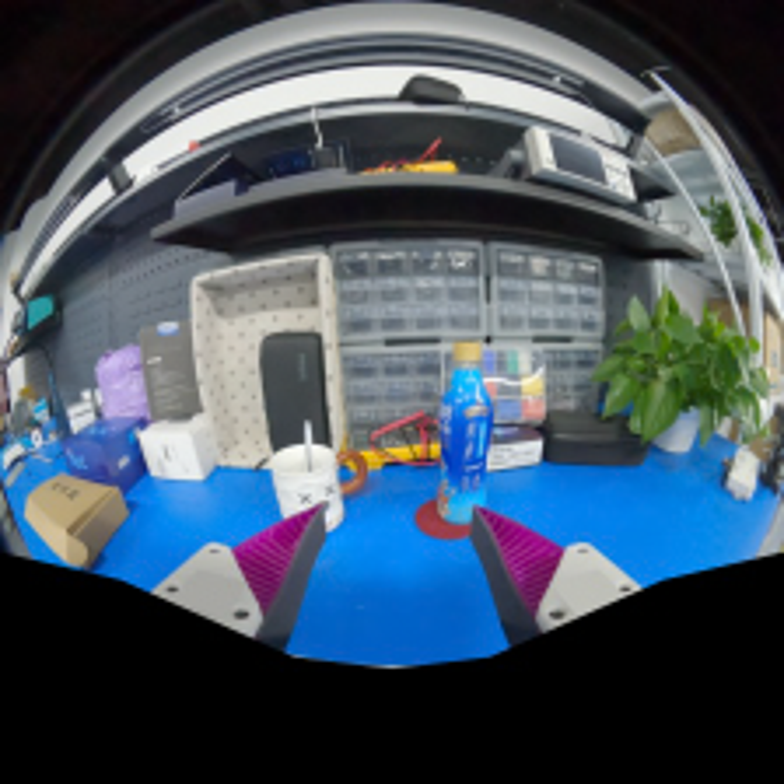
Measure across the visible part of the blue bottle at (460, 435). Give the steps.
True size: about 5.0 cm
Edge pixels: (442, 435), (488, 435)
Size in pixels = 488 - 442 = 46 px
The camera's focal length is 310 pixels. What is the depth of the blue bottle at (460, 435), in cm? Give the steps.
Depth = focal length * true size / size in pixels = 310 * 5.0 / 46 = 33.7 cm
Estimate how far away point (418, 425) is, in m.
0.547
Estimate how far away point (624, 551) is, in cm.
24.2
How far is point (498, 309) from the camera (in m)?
0.536
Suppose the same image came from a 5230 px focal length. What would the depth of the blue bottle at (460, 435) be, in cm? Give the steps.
Depth = focal length * true size / size in pixels = 5230 * 5.0 / 46 = 568.5 cm
